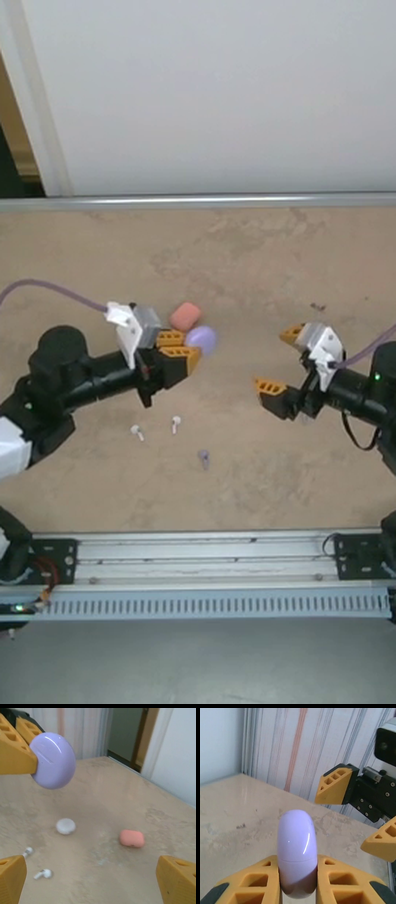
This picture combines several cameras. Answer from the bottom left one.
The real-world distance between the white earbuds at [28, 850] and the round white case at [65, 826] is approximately 106 mm.
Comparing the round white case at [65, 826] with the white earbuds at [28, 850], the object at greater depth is the round white case.
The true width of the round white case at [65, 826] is 50 mm.
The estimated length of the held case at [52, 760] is 47 mm.
